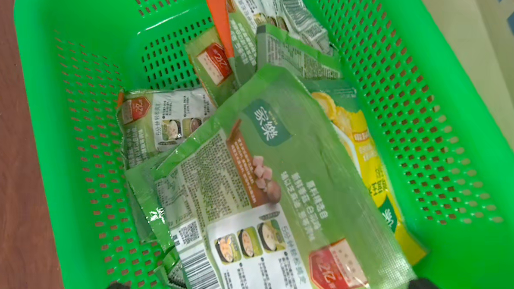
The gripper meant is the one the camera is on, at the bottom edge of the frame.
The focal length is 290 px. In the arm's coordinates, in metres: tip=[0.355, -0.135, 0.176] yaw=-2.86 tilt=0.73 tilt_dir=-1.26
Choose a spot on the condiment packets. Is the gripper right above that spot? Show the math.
Condiment packets: at (268, 200)
Spot straight below the gripper: (276, 252)
Gap right in the picture ≈ -0.005 m
Gap up in the picture ≈ 0.027 m
Picture right, in the arm's axes = (cos(yaw), sin(yaw)) = (cos(-2.86), sin(-2.86)) = (-0.961, -0.278)
Picture up, in the arm's axes = (-sin(yaw), cos(yaw)) = (0.278, -0.961)
Move = gap right × picture right + gap up × picture up = -0.005 × (-0.961, -0.278) + 0.027 × (0.278, -0.961) = (0.012, -0.025) m
New position = tip + move = (0.355, -0.135) + (0.012, -0.025) = (0.367, -0.160) m
Length of the move = √(0.012² + (-0.025)²) = 0.028 m
Lined up (within 0.02 m)? 0.028 ≥ 0.02, so no
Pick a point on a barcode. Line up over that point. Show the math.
Barcode: at (197, 274)
Spot straight below the gripper: (276, 252)
Gap right in the picture ≈ -0.054 m
Gap up in the picture ≈ -0.017 m
Picture right, in the arm's axes = (cos(yaw), sin(yaw)) = (cos(-2.86), sin(-2.86)) = (-0.961, -0.278)
Picture up, in the arm's axes = (-sin(yaw), cos(yaw)) = (0.278, -0.961)
Move = gap right × picture right + gap up × picture up = -0.054 × (-0.961, -0.278) + (-0.017) × (0.278, -0.961) = (0.047, 0.031) m
New position = tip + move = (0.355, -0.135) + (0.047, 0.031) = (0.402, -0.104) m
Length of the move = √(0.047² + 0.031²) = 0.056 m
Already lined up (within 0.02 m)? 0.056 ≥ 0.02, so no
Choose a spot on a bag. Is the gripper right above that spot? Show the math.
Bag: at (492, 92)
Spot straight below the gripper: (276, 252)
Gap right in the picture ≈ 0.148 m
Gap up in the picture ≈ 0.093 m
Picture right, in the arm's axes = (cos(yaw), sin(yaw)) = (cos(-2.86), sin(-2.86)) = (-0.961, -0.278)
Picture up, in the arm's axes = (-sin(yaw), cos(yaw)) = (0.278, -0.961)
Move = gap right × picture right + gap up × picture up = 0.148 × (-0.961, -0.278) + 0.093 × (0.278, -0.961) = (-0.116, -0.131) m
New position = tip + move = (0.355, -0.135) + (-0.116, -0.131) = (0.239, -0.266) m
Length of the move = √((-0.116)² + (-0.131)²) = 0.175 m
Lined up (within 0.02 m)? 0.175 ≥ 0.02, so no
